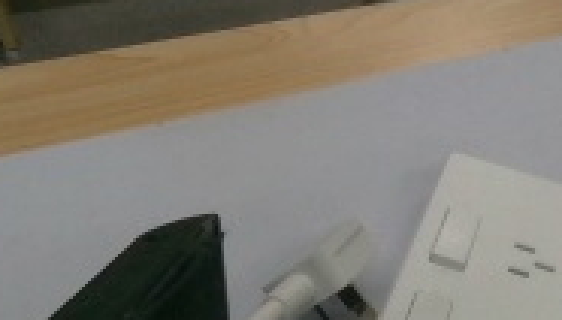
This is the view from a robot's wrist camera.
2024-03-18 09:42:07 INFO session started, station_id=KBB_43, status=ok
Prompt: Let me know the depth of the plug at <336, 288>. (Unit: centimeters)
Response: 22.3 cm

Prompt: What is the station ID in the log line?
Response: KBB_43

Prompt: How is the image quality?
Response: The image is somewhat blurry and dimly lit.

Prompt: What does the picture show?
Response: A white plug and a white switched socket panel lie on a pale surface with a wood-look edge, next to a dark, pointed object.

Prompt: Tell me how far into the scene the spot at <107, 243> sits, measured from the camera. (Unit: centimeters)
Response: 28.3 cm

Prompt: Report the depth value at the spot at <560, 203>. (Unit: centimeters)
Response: 25.8 cm

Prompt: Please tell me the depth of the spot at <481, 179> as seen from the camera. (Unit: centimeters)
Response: 26.9 cm

